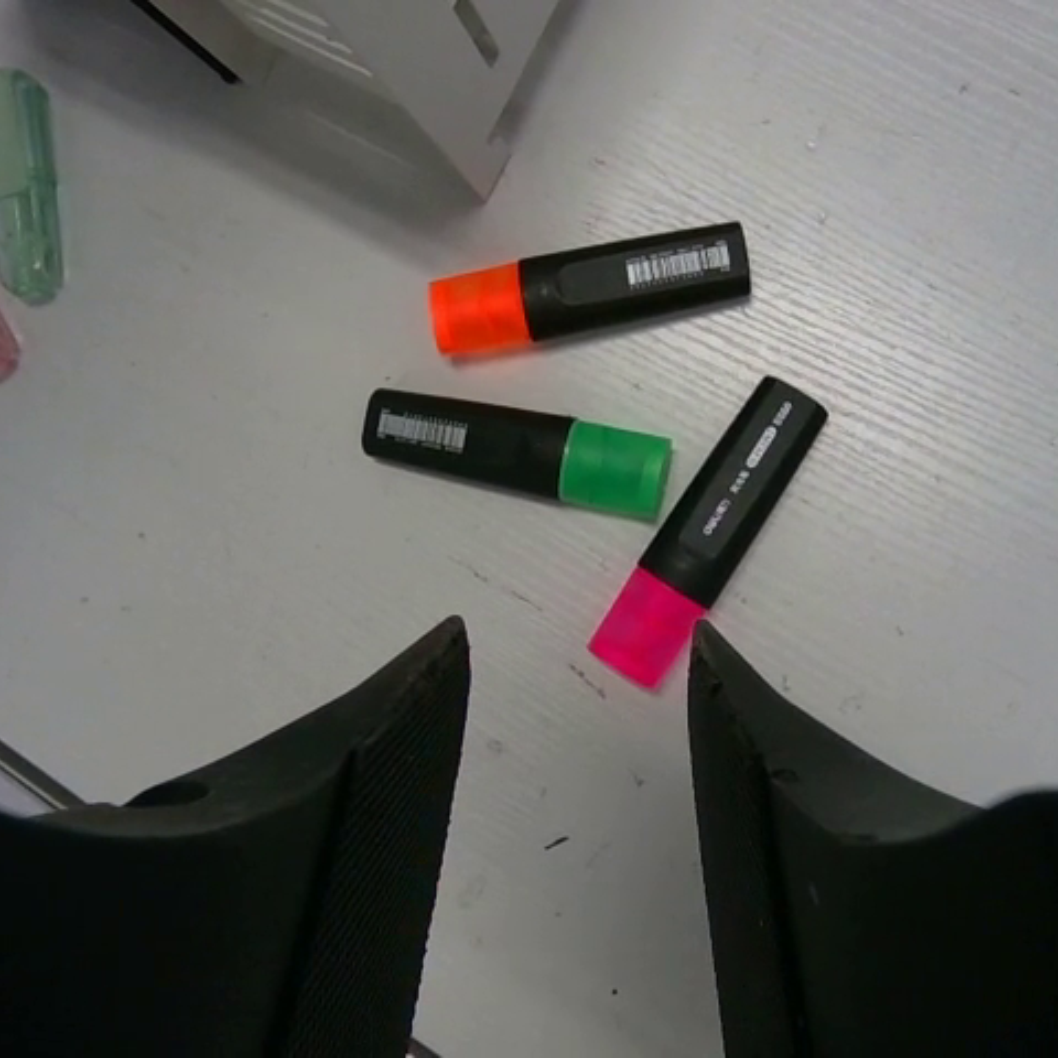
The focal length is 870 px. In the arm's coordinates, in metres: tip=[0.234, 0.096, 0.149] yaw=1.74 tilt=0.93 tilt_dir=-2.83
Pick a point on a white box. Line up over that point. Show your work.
White box: at (373, 67)
Going straight down, the gripper lands at: (667, 606)
Offset right in the image ≈ -0.065 m
Offset up in the image ≈ 0.136 m
Image right, in the arm's axes = (cos(yaw), sin(yaw)) = (cos(1.74), sin(1.74)) = (-0.168, 0.986)
Image up, in the arm's axes = (-sin(yaw), cos(yaw)) = (-0.986, -0.168)
Move = offset right · image right + offset up · image up = -0.065 · (-0.168, 0.986) + 0.136 · (-0.986, -0.168) = (-0.123, -0.087) m
New position = tip + move = (0.234, 0.096) + (-0.123, -0.087) = (0.111, 0.009) m
Length of the move = √((-0.123)² + (-0.087)²) = 0.151 m
Lined up to begin with (within 0.02 m)? 0.151 ≥ 0.02, so no
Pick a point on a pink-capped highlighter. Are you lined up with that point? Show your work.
Pink-capped highlighter: at (706, 527)
Going straight down, the gripper lands at: (667, 606)
Offset right in the image ≈ 0.011 m
Offset up in the image ≈ 0.024 m
Image right, in the arm's axes = (cos(yaw), sin(yaw)) = (cos(1.74), sin(1.74)) = (-0.168, 0.986)
Image up, in the arm's axes = (-sin(yaw), cos(yaw)) = (-0.986, -0.168)
Move = offset right · image right + offset up · image up = 0.011 · (-0.168, 0.986) + 0.024 · (-0.986, -0.168) = (-0.026, 0.007) m
New position = tip + move = (0.234, 0.096) + (-0.026, 0.007) = (0.208, 0.103) m
Length of the move = √((-0.026)² + 0.007²) = 0.027 m
Lined up (within 0.02 m)? 0.027 ≥ 0.02, so no
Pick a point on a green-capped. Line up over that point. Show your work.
Green-capped: at (519, 448)
Going straight down, the gripper lands at: (667, 606)
Offset right in the image ≈ -0.048 m
Offset up in the image ≈ 0.050 m
Image right, in the arm's axes = (cos(yaw), sin(yaw)) = (cos(1.74), sin(1.74)) = (-0.168, 0.986)
Image up, in the arm's axes = (-sin(yaw), cos(yaw)) = (-0.986, -0.168)
Move = offset right · image right + offset up · image up = -0.048 · (-0.168, 0.986) + 0.050 · (-0.986, -0.168) = (-0.041, -0.056) m
New position = tip + move = (0.234, 0.096) + (-0.041, -0.056) = (0.193, 0.040) m
Length of the move = √((-0.041)² + (-0.056)²) = 0.069 m
Lined up to begin with (within 0.02 m)? 0.069 ≥ 0.02, so no
